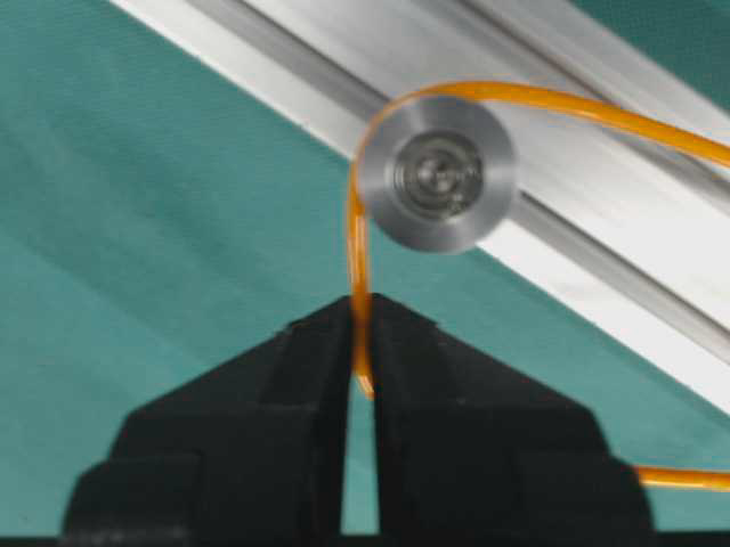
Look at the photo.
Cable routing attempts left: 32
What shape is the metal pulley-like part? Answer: It is round.
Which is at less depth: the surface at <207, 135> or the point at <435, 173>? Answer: The point at <435, 173>
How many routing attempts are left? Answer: There are 32 attempts left.
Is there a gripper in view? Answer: Yes, dark gripper fingers are visible at the bottom.
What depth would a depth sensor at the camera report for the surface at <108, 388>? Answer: 24 cm
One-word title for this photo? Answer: Routing
